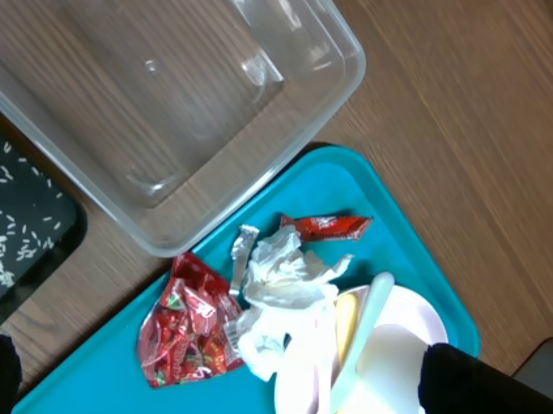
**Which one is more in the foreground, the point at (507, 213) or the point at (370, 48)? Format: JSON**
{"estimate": "point at (370, 48)"}

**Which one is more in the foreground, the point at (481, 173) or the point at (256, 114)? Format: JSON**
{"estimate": "point at (256, 114)"}

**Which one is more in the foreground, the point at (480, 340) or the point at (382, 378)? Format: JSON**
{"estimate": "point at (382, 378)"}

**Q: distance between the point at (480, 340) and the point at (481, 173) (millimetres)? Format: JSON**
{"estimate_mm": 185}

